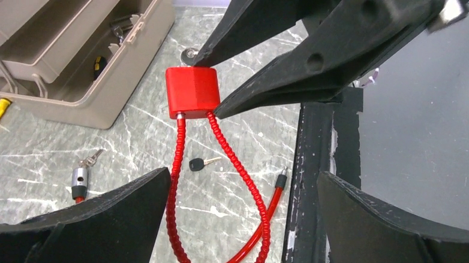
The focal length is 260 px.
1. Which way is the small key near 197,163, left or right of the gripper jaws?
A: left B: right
A: left
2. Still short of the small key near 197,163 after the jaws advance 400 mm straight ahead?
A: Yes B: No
B: No
